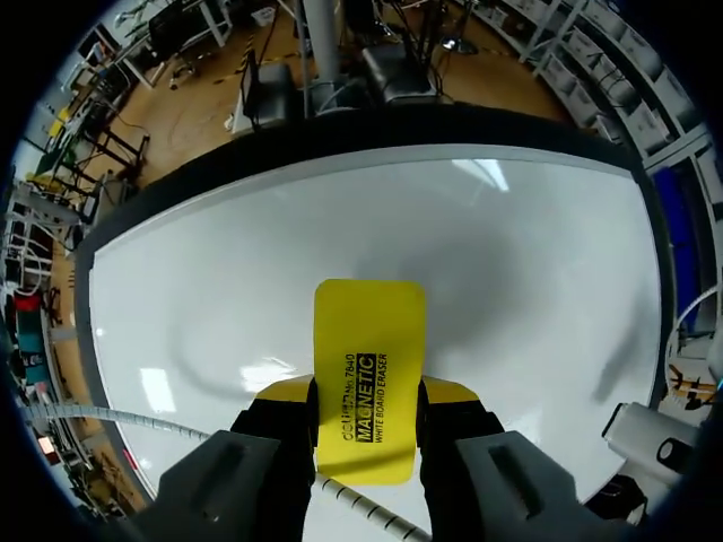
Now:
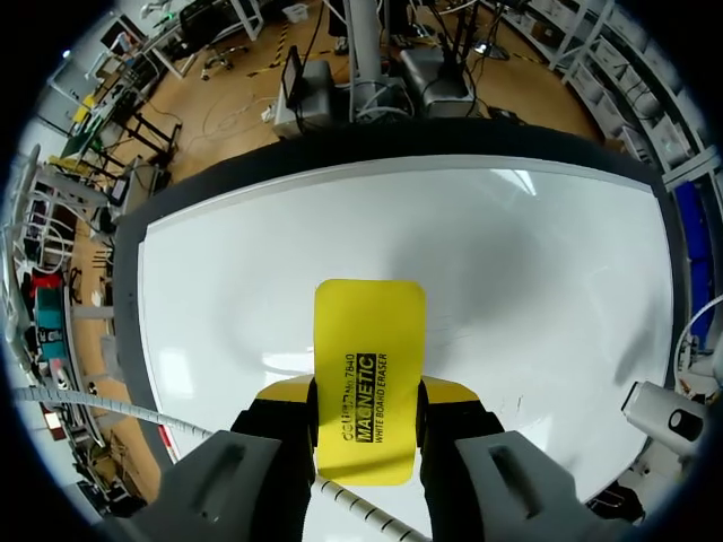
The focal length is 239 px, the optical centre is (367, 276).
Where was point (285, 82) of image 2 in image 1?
[243, 88]
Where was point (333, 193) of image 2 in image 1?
[239, 208]
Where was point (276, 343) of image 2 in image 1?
[196, 377]
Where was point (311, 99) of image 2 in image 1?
[268, 105]
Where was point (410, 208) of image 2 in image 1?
[322, 216]
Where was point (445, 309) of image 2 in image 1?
hidden
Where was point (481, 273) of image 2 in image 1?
hidden
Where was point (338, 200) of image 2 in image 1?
[243, 215]
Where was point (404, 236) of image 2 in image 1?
[315, 253]
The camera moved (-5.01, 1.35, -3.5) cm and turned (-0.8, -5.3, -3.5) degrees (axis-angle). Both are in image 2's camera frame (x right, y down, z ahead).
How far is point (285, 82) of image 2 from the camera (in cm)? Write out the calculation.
Same point in image 1: (243, 88)
Lens distortion: too large to triangulate
Depth by eye ≈ 69.9 cm
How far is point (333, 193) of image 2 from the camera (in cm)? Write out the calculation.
Same point in image 1: (239, 208)
Lens distortion: too large to triangulate
Depth by eye ≈ 20.3 cm
